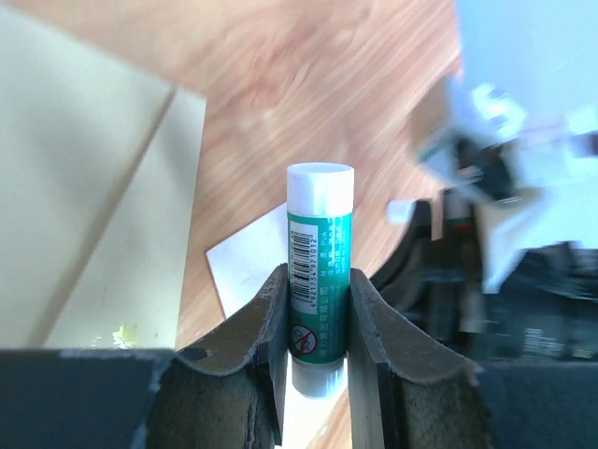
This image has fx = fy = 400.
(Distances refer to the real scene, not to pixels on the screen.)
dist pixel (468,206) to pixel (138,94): 0.152 metres
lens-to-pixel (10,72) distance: 0.126 metres
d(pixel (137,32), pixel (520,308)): 0.197 metres
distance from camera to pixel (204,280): 0.192 metres
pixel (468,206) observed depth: 0.189 metres
